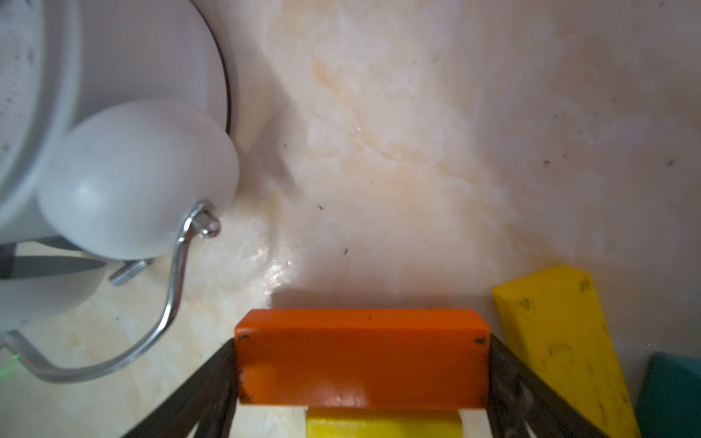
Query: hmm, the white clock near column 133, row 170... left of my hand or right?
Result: Left
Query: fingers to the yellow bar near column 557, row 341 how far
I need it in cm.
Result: 7.4cm
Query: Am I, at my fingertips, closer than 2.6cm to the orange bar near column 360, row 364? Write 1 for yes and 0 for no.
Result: 1
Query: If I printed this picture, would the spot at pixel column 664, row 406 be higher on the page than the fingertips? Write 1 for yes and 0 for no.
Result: 0
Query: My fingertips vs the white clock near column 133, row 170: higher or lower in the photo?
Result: Lower
